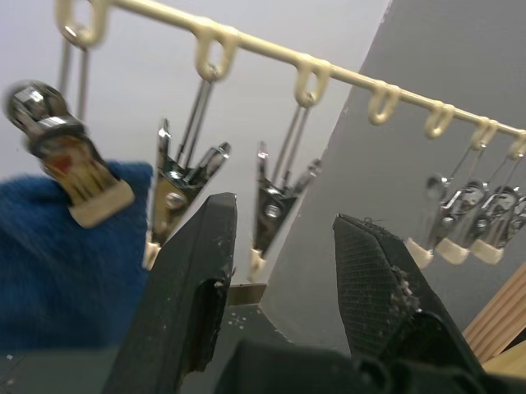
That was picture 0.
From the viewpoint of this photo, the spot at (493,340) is 17 inches away.
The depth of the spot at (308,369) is 2 inches.
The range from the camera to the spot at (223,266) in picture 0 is 3 inches.
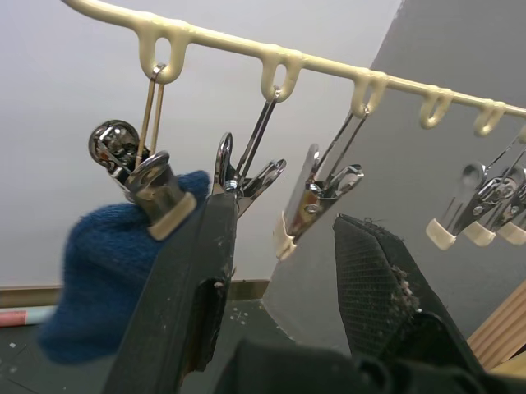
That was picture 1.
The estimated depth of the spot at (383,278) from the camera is 3 inches.
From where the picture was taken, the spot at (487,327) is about 18 inches away.
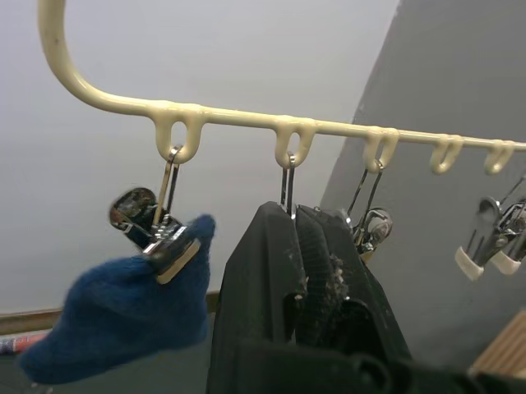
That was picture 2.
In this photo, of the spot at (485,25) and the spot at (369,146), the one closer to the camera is the spot at (369,146).
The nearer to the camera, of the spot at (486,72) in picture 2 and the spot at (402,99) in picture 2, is the spot at (486,72) in picture 2.
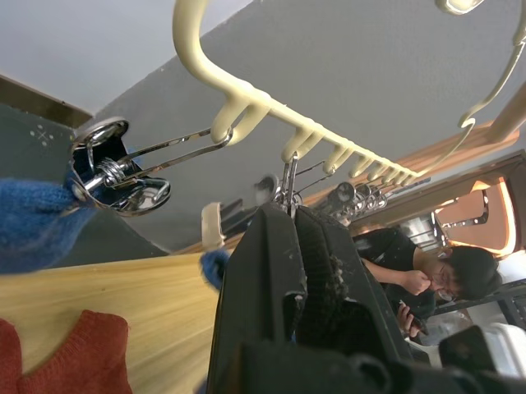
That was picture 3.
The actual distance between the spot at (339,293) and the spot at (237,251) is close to 1 inch.
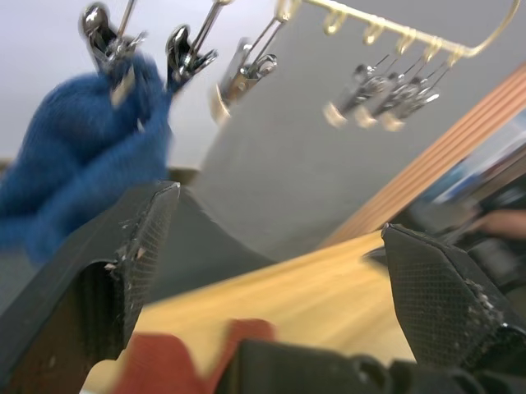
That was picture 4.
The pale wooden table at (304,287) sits 17 inches from the camera.
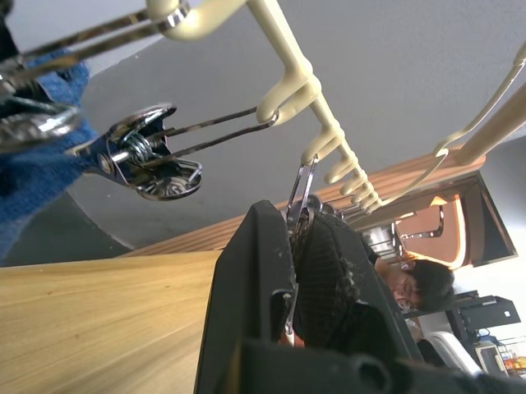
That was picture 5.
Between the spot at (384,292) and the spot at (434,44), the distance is 24 inches.
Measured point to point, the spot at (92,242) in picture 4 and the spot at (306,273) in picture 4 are 17 inches apart.
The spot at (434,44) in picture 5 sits 21 inches from the camera.
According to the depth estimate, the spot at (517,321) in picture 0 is 16 inches from the camera.
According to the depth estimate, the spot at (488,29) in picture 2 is 22 inches from the camera.
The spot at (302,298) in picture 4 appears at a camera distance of 17 inches.
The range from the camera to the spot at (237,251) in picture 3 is 3 inches.
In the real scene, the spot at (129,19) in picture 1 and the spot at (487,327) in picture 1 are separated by 22 inches, point to point.
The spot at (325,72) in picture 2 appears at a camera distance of 30 inches.
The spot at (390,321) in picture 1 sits 3 inches from the camera.
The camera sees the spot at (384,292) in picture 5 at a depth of 3 inches.
